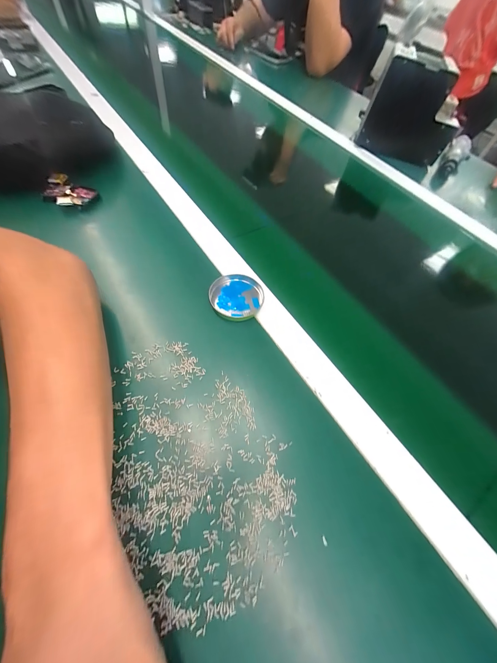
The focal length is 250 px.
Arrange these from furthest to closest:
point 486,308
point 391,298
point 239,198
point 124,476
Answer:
point 239,198
point 391,298
point 486,308
point 124,476

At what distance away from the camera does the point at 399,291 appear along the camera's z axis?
1.10 meters

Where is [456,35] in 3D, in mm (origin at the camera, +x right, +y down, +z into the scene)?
(1413, -2003, 1670)

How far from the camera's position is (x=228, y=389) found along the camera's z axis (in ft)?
0.82

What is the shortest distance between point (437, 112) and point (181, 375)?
69.1 centimetres

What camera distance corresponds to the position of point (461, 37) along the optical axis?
164.6 centimetres

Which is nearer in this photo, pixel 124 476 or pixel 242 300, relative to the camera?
pixel 124 476

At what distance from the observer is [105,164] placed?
39.7cm

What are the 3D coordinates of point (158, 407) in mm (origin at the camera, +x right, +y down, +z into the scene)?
(-87, 73, 236)

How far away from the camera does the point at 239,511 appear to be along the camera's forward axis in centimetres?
20.2

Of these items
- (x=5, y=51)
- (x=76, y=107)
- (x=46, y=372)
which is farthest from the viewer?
(x=5, y=51)

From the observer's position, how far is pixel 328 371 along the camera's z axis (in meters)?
0.27

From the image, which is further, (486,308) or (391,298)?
(391,298)

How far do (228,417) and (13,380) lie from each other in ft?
0.53

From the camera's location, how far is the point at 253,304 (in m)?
0.30

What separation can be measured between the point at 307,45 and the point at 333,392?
1117 millimetres

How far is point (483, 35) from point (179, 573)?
3.00 m

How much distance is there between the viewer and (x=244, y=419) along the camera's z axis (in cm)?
23.8

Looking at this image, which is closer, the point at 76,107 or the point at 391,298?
the point at 76,107

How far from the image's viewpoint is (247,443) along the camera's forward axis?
0.23 meters

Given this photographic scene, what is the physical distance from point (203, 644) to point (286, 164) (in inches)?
55.60

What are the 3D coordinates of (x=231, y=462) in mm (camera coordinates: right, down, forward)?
(-15, 116, 218)

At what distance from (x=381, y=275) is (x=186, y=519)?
1.20 meters
